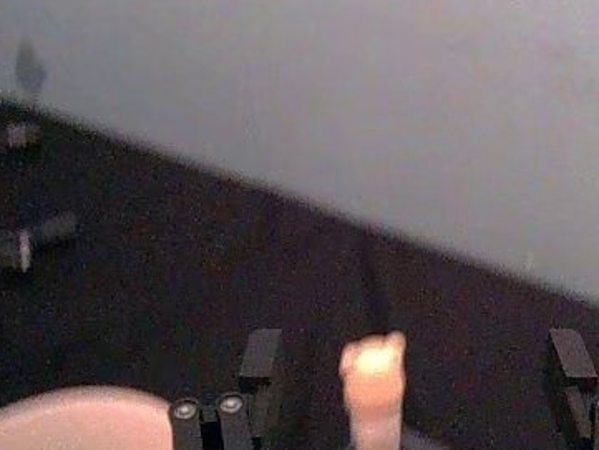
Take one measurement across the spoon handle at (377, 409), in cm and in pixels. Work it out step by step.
True span ≈ 1.7 cm
Opposite edges: (345, 409), (402, 409)
Span in the image = 402 − 345 = 57 px
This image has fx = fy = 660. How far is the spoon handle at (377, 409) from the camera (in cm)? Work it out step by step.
Distance = focal length × true span / span in the image = 660 × 1.7 / 57 = 19.7 cm
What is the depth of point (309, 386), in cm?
40.2
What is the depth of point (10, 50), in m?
0.78
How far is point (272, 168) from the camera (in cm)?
61.8
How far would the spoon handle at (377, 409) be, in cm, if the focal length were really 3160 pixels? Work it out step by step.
Distance = focal length × true span / span in the image = 3160 × 1.7 / 57 = 94.2 cm
